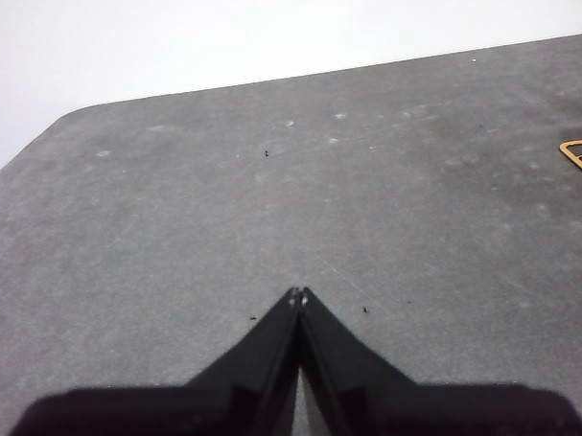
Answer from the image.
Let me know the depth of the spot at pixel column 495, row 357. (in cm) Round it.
Roughly 24 cm from the viewpoint.
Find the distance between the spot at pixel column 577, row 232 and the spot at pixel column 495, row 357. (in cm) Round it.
Somewhere around 13 cm.
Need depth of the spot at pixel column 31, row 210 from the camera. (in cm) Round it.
Approximately 45 cm.
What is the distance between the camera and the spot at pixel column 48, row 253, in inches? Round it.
Its depth is about 15 in.
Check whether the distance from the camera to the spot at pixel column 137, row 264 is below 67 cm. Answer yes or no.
Yes.
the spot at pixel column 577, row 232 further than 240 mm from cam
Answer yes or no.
Yes.
